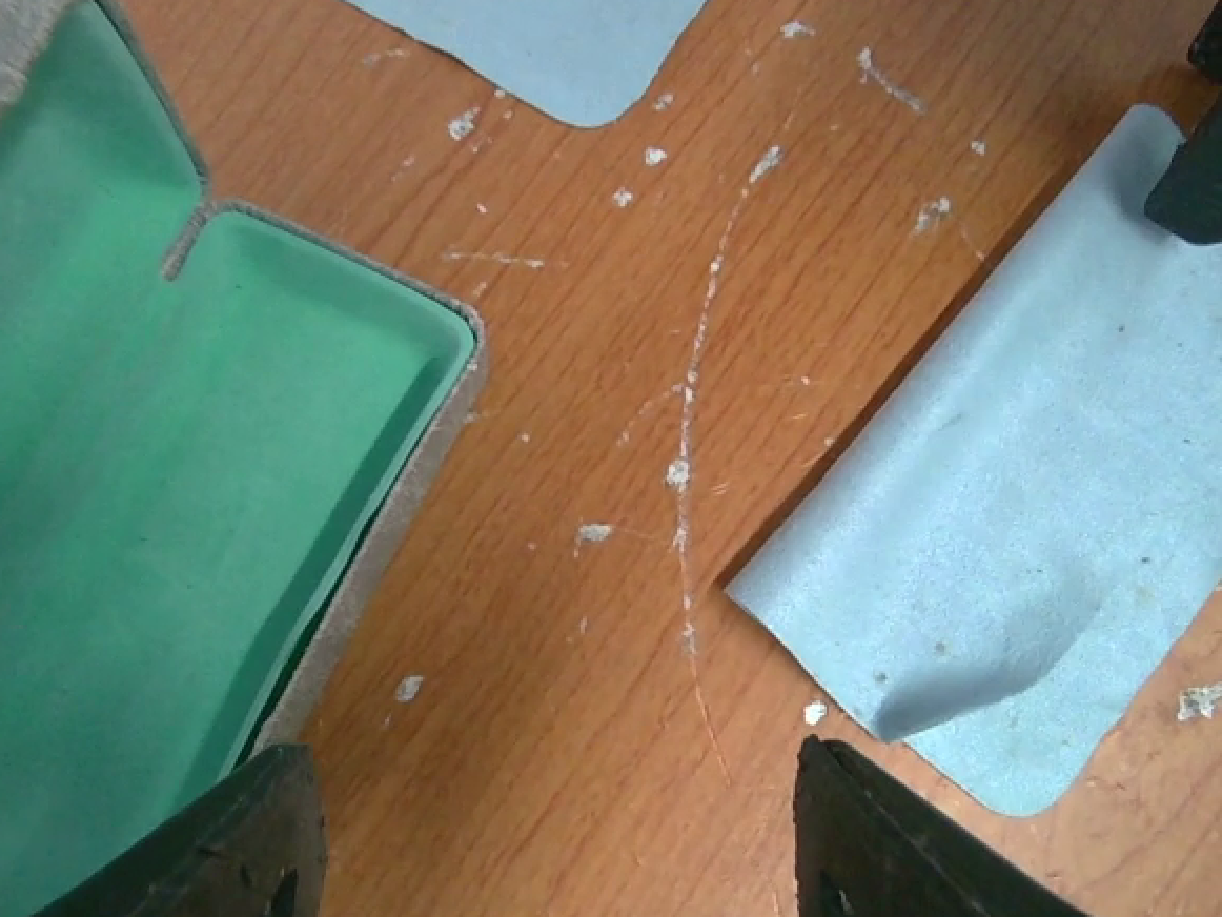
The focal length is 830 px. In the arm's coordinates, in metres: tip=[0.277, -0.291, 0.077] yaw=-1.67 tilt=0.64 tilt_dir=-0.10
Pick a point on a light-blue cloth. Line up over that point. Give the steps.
Light-blue cloth: at (1004, 554)
Going straight down, the gripper lands at: (555, 741)
Error right in the image ≈ 0.091 m
Error up in the image ≈ 0.036 m
Image right, in the arm's axes = (cos(yaw), sin(yaw)) = (cos(-1.67), sin(-1.67)) = (-0.099, -0.995)
Image up, in the arm's axes = (-sin(yaw), cos(yaw)) = (0.995, -0.099)
Move = error right · image right + error up · image up = 0.091 · (-0.099, -0.995) + 0.036 · (0.995, -0.099) = (0.027, -0.094) m
Goal = tip + move = (0.277, -0.291) + (0.027, -0.094) = (0.304, -0.385) m
Distance to move = √(0.027² + (-0.094)²) = 0.098 m
Lined up before the move (within 0.02 m)? 0.098 ≥ 0.02, so no
